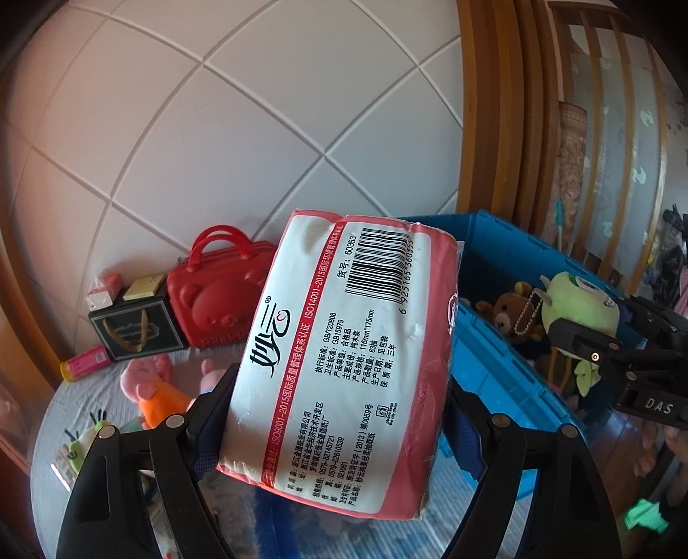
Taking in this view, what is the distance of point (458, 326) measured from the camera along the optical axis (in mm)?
289

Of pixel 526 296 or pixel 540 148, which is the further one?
pixel 540 148

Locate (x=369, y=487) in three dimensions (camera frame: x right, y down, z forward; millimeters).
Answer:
(9, 61, 67)

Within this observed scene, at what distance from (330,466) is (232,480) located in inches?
18.14

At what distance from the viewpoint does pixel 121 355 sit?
577 millimetres

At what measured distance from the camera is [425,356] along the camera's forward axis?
8.2 centimetres

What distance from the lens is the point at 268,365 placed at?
3.36 inches

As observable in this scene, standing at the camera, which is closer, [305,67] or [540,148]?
[305,67]

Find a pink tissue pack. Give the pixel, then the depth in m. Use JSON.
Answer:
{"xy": [344, 366], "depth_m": 0.082}

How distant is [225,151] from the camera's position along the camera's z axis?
545 millimetres

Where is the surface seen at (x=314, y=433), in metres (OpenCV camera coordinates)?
(-0.008, 0.044, 0.076)

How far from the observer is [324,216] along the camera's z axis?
105 millimetres

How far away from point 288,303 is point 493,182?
90.7cm

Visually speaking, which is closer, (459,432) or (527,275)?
(459,432)

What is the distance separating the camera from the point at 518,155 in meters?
0.641

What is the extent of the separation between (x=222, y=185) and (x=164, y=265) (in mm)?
282

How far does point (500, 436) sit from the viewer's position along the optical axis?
0.063 m

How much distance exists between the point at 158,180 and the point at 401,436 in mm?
732
